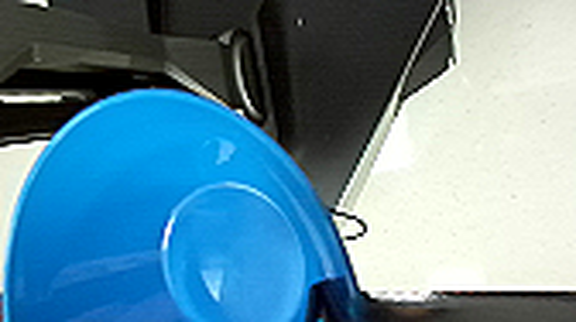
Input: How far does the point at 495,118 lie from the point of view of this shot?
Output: ~62.9 cm
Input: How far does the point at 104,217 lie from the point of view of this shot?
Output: ~17.4 cm
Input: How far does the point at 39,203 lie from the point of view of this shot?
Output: ~15.2 cm
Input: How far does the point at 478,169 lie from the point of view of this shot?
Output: ~65.6 cm
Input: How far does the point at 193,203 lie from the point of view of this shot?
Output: ~18.6 cm
